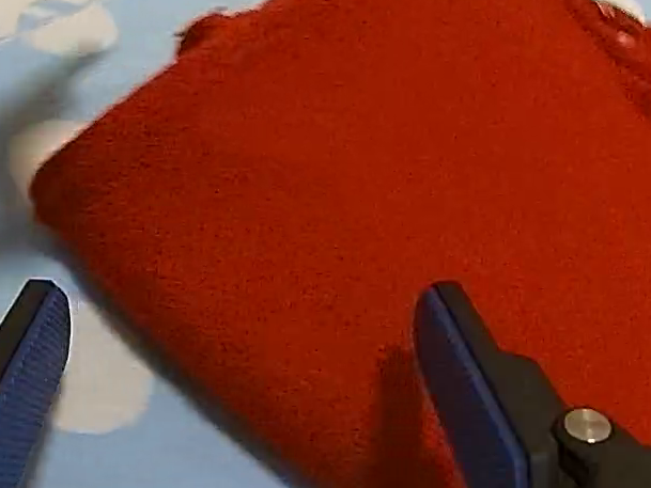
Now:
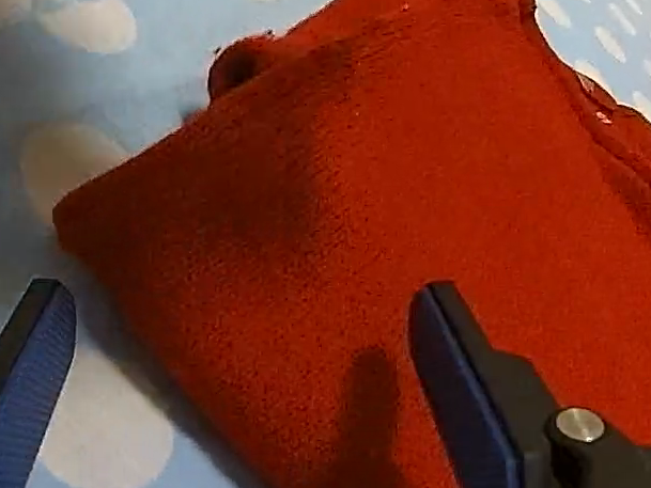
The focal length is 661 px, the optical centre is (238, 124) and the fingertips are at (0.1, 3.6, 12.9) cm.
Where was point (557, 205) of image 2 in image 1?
[576, 138]
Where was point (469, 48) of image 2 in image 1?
out of view
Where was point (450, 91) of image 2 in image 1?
[436, 40]
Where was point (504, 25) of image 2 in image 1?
out of view
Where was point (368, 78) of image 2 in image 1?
[339, 41]
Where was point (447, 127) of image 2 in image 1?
[433, 76]
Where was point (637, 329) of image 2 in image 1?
out of view
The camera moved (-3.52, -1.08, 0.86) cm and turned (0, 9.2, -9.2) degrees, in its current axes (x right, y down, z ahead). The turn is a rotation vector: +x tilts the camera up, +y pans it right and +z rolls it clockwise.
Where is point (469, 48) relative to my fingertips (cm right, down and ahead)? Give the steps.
Match in image 1: out of view, so can't triangulate
Depth by eye ~ 22.8 cm
Right of the camera ~ 8.4 cm
Down from the camera ~ -2.7 cm
Offset = (right, down, depth) - fingertips = (8.4, -2.7, 22.8) - (0.1, 3.6, 12.9) = (8.3, -6.3, 9.9) cm
Would the fingertips close on that exact spot? no
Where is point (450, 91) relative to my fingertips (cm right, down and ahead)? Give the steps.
Match in image 1: (436, 40)
Lens distortion: small
With the camera's turn undone = (436, 40) rotated by (0, -9.2, 9.2) degrees = (336, 66)
Disparity in x = 336 - 450 = -114 px
Pixels from centre = 336 - 238 = 98 px
Depth = (focal length * move right - pixels from centre * move ahead) / disparity = (661 * (-3.52) - 98 * 0.86) / (-114) = (-2326.72 - 84.28) / (-114) = -2411 / (-114) = 21.1 cm
Right of the camera ~ 7.0 cm
Down from the camera ~ -1.1 cm
Offset = (right, down, depth) - fingertips = (7.0, -1.1, 21.1) - (0.1, 3.6, 12.9) = (6.9, -4.7, 8.2) cm
Would the fingertips close on that exact spot? no
